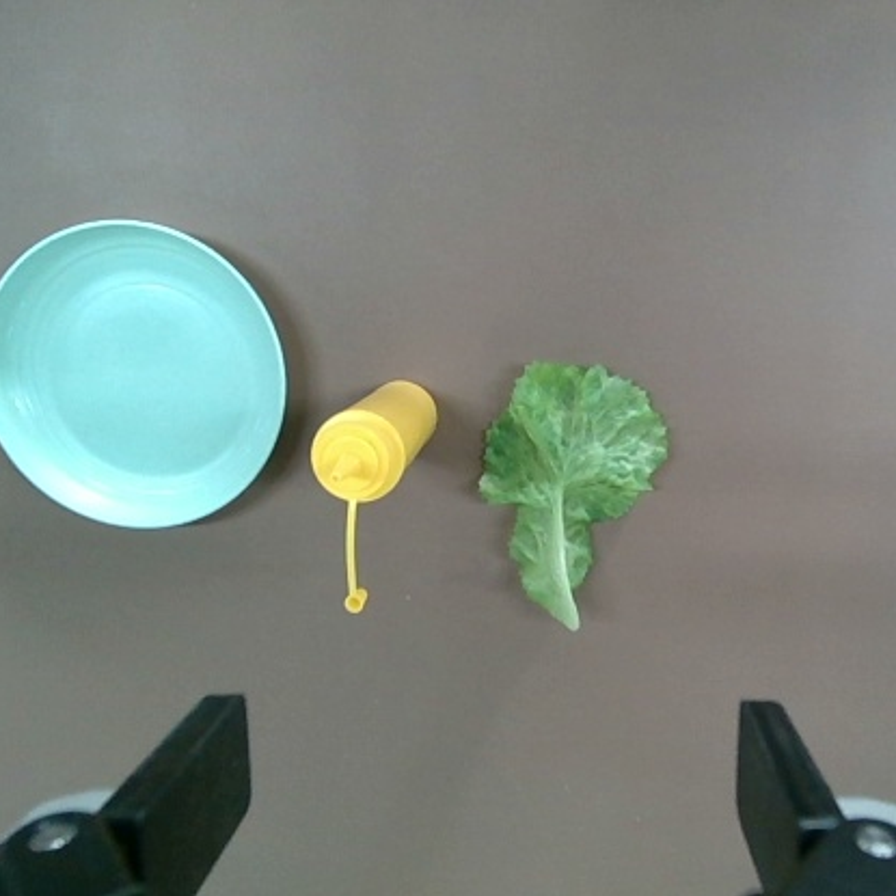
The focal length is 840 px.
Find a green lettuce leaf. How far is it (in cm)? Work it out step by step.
Location: (577, 445)
Endpoints: (515, 560), (613, 376)
Size in pixels = √((613 - 515)² + (560 - 376)²) = 208 px
True size ≈ 14.0 cm
Depth = focal length × true size / size in pixels = 840 × 14.0 / 208 = 56.5 cm
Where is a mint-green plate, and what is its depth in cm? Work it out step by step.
Location: (130, 370)
Endpoints: (18, 260), (245, 487)
Size in pixels = √((245 - 18)² + (487 - 260)²) = 321 px
True size ≈ 20.2 cm
Depth = focal length × true size / size in pixels = 840 × 20.2 / 321 = 52.9 cm
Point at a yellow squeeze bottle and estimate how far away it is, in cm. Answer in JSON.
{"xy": [365, 445], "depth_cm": 41.3}
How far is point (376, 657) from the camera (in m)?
0.593
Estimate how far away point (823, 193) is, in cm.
53.4
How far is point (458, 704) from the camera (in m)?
0.599
